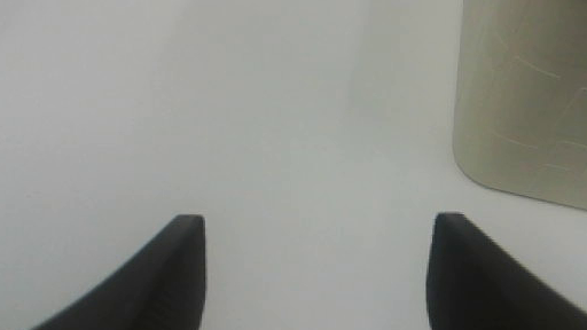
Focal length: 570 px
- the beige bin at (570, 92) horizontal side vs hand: Right
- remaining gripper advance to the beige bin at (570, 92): 20.0 centimetres
